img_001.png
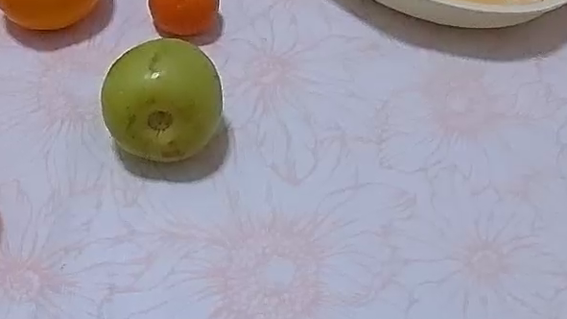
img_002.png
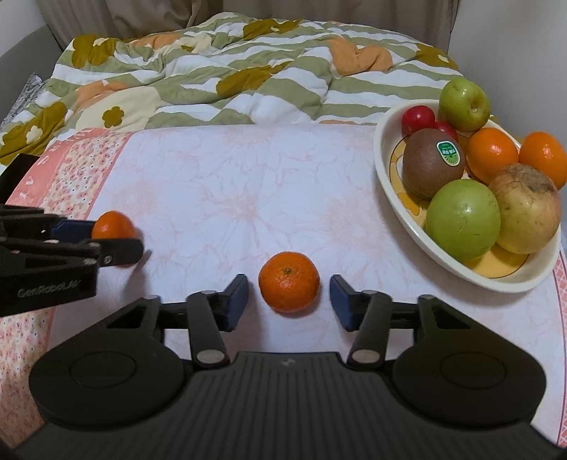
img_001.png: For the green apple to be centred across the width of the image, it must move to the right.
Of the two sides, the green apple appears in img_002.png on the right.
